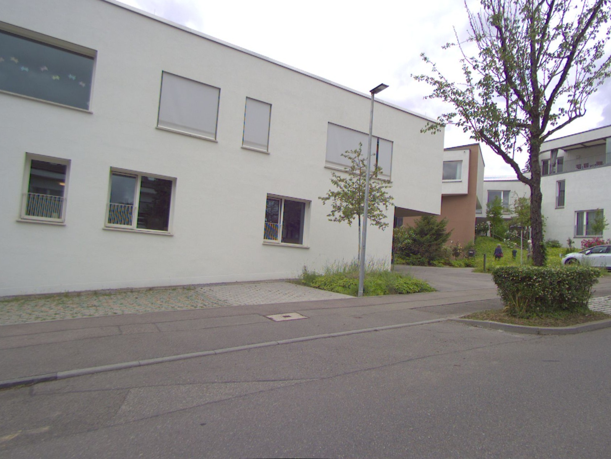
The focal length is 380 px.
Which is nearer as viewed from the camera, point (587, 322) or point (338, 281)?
point (587, 322)

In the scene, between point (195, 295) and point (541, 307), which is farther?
point (195, 295)

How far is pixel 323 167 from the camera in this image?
16028mm

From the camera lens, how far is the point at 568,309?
26.6 ft

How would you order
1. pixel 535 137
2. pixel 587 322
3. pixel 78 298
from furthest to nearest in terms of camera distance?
pixel 78 298, pixel 535 137, pixel 587 322

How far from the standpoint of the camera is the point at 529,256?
7942 millimetres

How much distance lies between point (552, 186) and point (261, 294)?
37.2 meters

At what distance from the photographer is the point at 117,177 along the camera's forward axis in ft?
38.8

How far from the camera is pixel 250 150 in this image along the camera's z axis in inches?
558

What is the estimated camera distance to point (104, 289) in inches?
432

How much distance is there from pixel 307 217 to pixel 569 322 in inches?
397

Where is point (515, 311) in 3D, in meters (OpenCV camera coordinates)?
(4.03, 1.51, 7.37)

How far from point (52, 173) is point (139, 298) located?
29.6m

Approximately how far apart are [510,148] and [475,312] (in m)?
3.34

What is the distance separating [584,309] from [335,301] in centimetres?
535

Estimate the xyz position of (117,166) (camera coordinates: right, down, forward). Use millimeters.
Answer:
(-6104, -1952, 12005)

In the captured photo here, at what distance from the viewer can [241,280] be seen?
13149mm

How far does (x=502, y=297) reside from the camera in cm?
772

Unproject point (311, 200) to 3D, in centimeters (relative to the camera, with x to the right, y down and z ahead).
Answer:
(21, -114, 1566)

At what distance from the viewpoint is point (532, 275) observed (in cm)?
724

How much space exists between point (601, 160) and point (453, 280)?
3292 cm

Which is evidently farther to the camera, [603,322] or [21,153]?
[21,153]

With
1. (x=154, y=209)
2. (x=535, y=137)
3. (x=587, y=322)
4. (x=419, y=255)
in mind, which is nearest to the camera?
(x=587, y=322)
